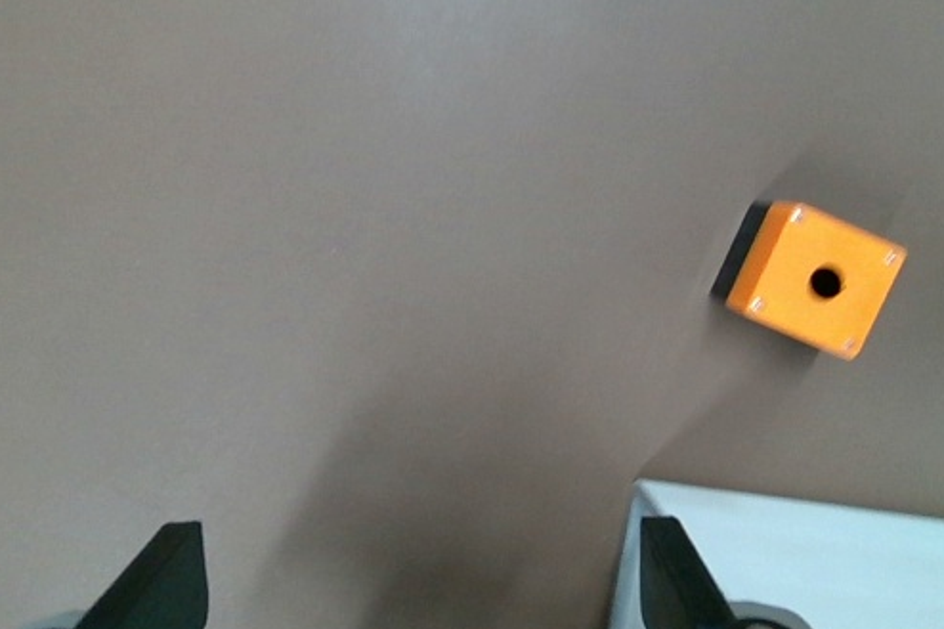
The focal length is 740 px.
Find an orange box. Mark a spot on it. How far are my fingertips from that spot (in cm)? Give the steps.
Where the fingertips would meet: pixel (422, 532), depth ≈ 16.4 cm
Orange box: pixel (813, 278), depth ≈ 45.6 cm
Ahead = object depth - fingertip depth = 45.6 - 16.4 = 29.2 cm
Right of the fingertips ≈ 22.3 cm
Down from the fingertips ≈ -5.0 cm
Straight-line distance = sqrt(ahead^2 + right^2 + down^2) = sqrt(29.2^2 + 22.3^2 + (-5.0)^2) = 37.1 cm
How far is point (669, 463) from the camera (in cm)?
52.3
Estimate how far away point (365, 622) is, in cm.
53.0
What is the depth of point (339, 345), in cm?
50.3
